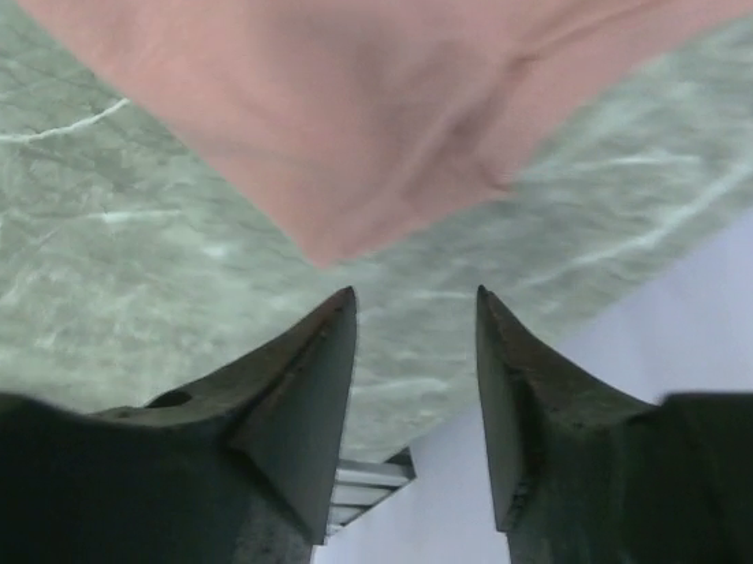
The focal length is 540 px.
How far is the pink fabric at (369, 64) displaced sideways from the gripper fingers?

1.2 centimeters to the left.

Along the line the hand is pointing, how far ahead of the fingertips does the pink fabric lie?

4.5 centimeters.

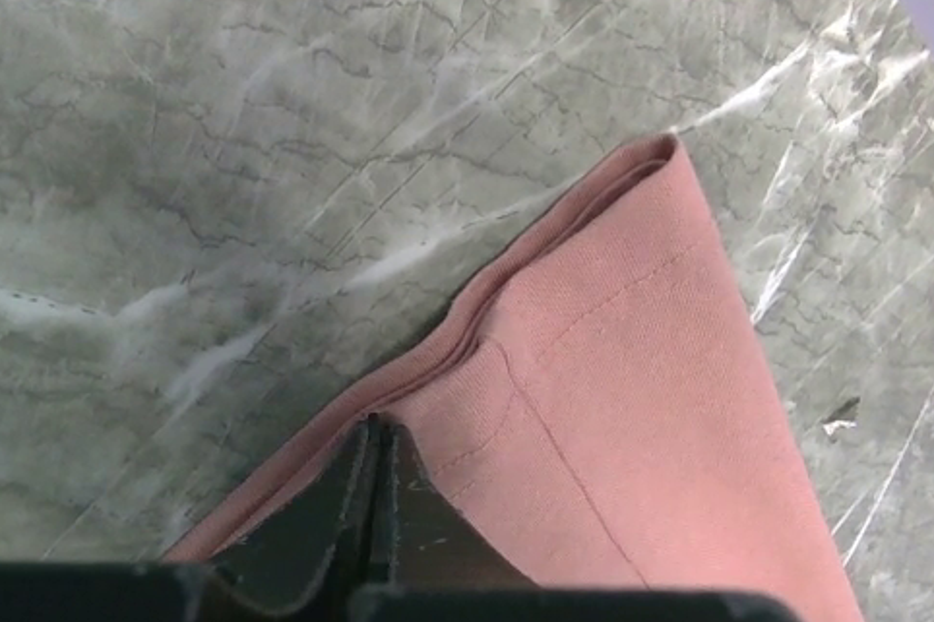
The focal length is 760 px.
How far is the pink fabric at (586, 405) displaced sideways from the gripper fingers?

4.6 centimeters to the right.

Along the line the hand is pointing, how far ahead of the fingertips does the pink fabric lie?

2.1 centimeters.

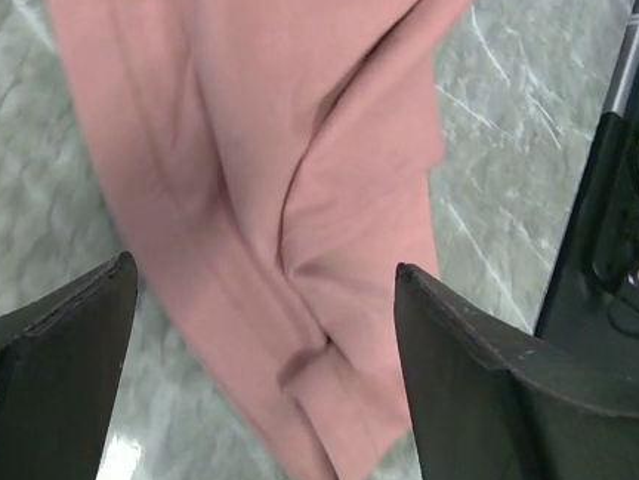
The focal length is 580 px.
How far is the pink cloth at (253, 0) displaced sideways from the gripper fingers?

0.9 centimeters to the left.

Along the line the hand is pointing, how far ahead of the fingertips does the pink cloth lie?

13.2 centimeters.

